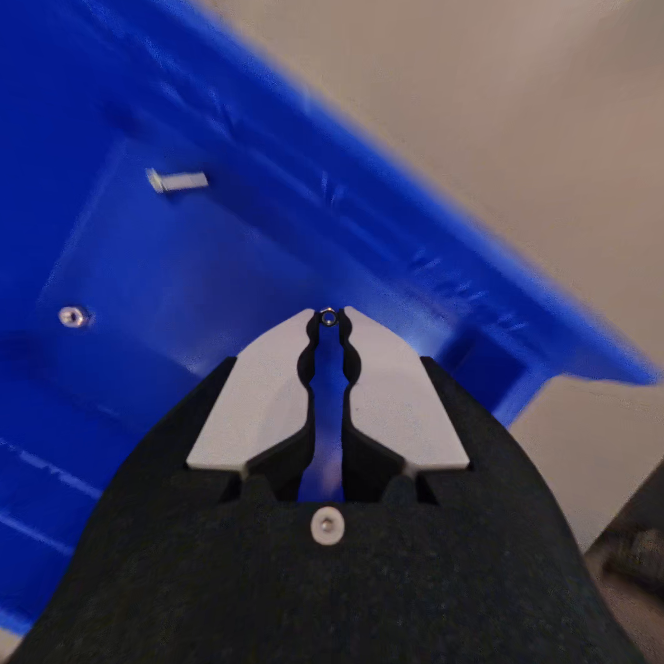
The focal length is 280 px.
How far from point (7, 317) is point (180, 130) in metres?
0.157

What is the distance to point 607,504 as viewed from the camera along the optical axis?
0.223m

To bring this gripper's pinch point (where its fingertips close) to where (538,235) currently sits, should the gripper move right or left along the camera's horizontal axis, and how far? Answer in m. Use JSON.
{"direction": "right", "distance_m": 0.140}

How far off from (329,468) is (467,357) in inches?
5.14

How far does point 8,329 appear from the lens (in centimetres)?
17.6

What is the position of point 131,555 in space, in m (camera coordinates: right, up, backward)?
(-0.035, -0.039, -0.049)

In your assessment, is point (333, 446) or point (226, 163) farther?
point (333, 446)

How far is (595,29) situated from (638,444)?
0.283 meters

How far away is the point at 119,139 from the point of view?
16.7 centimetres

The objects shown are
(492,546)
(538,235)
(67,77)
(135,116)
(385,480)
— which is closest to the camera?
(492,546)

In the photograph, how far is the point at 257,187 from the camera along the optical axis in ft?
0.568

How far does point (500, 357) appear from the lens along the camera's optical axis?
17.1 centimetres

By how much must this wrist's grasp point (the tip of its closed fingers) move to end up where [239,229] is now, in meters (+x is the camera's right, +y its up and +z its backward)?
(-0.059, 0.056, -0.036)

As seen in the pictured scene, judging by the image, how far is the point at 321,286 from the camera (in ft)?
0.615

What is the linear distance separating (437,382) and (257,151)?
12.1 cm

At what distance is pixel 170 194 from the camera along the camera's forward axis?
6.84 inches

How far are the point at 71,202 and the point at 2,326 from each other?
89 mm

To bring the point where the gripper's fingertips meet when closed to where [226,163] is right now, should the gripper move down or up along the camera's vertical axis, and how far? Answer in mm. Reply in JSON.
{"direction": "up", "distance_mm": 89}

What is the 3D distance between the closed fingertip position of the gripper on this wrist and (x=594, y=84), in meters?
0.216

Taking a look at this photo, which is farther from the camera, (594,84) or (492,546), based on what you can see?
(594,84)

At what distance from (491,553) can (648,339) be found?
258 mm

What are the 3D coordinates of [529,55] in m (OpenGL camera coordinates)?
(0.117, 0.165, -0.166)

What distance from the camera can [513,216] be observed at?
0.184 metres

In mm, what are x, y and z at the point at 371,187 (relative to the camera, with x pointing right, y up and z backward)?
(14, 49, -94)

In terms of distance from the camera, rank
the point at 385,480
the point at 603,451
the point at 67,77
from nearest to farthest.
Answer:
the point at 385,480 < the point at 67,77 < the point at 603,451

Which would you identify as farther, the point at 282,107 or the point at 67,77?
the point at 67,77

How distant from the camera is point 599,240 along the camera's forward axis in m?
0.188
